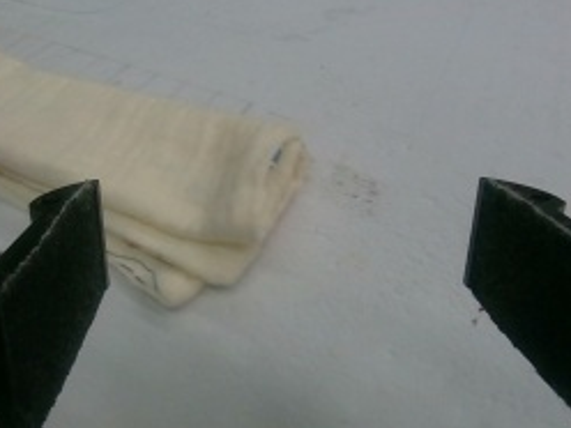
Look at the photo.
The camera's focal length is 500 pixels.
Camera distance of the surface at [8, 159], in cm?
About 18.9 centimeters from the camera.

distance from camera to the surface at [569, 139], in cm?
22.8 centimeters.

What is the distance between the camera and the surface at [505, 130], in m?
Looks like 0.232 meters.

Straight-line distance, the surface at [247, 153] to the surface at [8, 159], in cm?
Around 9.7 centimeters.

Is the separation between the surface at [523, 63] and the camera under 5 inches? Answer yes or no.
No.

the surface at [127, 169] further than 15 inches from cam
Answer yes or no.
No.

